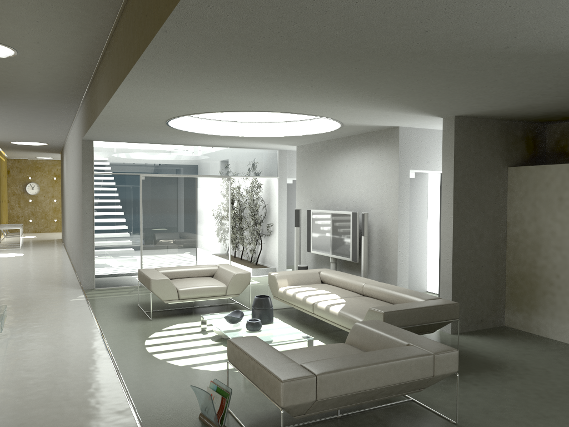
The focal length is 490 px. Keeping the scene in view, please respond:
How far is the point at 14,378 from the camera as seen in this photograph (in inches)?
181

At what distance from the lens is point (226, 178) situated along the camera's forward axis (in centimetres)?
1000

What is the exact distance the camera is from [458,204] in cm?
611

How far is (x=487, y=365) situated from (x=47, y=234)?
20.2 m

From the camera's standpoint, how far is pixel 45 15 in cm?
437

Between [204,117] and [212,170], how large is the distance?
2226 millimetres

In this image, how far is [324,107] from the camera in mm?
5509

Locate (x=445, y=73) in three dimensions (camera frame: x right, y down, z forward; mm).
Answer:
(1292, -1123, 3945)

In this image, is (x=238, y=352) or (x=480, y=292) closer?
(x=238, y=352)

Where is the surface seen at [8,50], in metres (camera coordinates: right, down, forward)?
(-3.15, -1.86, 5.63)

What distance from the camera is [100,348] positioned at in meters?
5.50

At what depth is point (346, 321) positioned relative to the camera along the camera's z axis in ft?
17.8

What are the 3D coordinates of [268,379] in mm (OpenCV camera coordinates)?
(-107, 1080, 3208)

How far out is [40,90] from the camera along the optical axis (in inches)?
297

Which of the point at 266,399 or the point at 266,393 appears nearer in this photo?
the point at 266,393

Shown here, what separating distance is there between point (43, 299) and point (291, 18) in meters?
7.08

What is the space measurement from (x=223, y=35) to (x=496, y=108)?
3690 mm

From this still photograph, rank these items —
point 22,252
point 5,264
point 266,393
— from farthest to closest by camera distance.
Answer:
point 22,252
point 5,264
point 266,393

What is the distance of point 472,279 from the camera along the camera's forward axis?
6253 mm

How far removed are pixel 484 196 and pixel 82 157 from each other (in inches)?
265

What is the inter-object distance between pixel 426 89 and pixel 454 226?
215cm

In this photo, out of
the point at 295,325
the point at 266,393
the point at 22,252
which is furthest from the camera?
the point at 22,252

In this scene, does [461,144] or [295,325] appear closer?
[461,144]
